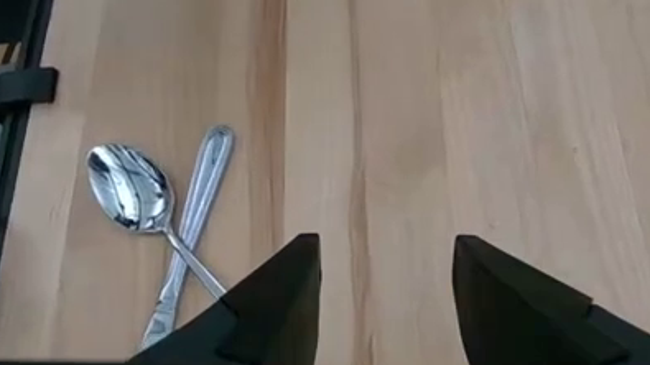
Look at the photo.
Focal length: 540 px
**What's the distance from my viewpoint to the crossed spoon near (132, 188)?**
30.8 cm

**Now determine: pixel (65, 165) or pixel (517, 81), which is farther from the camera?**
Pixel (65, 165)

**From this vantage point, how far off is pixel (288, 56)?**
33.9 cm

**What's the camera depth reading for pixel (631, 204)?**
26.9 cm

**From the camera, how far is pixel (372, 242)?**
29.1 cm

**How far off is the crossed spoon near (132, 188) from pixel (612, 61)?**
28.4 cm

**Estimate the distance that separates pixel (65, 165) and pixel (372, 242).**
20.9 cm

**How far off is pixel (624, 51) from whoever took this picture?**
29.4 cm

